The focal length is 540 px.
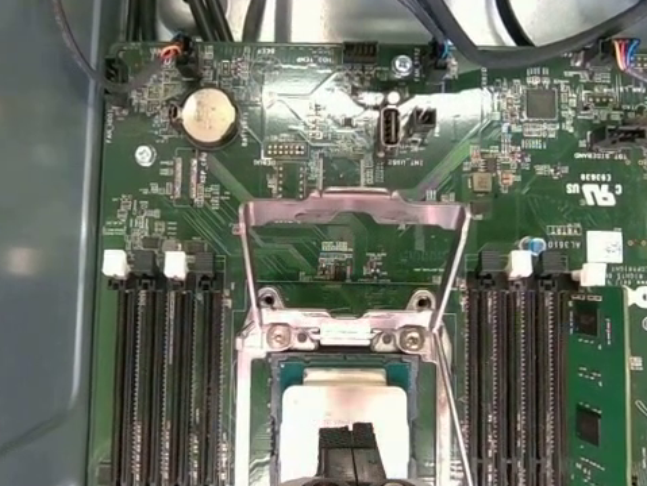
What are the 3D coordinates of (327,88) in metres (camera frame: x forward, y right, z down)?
(0.198, 0.001, -0.057)

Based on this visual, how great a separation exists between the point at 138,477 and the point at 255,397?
0.162 ft

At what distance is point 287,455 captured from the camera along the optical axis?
0.182m

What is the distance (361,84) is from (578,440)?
145 millimetres

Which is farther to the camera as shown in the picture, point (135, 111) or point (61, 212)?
point (135, 111)

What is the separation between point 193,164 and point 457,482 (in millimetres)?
147

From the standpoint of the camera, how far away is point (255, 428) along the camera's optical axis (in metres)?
0.188

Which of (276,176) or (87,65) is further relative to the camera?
(276,176)

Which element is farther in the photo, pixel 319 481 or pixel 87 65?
pixel 87 65

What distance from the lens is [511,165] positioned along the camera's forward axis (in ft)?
0.646

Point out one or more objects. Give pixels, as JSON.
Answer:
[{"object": "cpu cover", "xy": [355, 208]}]

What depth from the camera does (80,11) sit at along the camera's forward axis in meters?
0.180

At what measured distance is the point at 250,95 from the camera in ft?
0.649

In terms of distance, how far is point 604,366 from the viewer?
0.554 feet

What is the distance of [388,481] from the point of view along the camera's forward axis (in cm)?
11.5

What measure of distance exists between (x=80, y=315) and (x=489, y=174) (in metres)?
0.153

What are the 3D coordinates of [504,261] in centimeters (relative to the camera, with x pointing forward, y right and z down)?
(18.9, 6.4, 0.6)

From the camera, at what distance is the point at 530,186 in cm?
19.6
